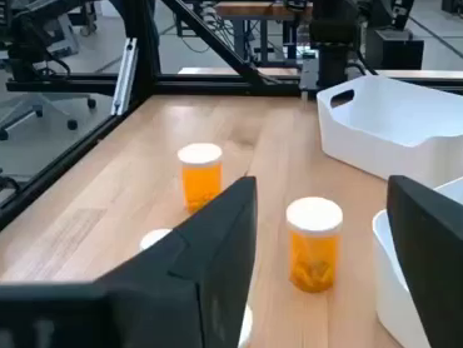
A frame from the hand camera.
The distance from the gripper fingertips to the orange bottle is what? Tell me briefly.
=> Close to 21.9cm.
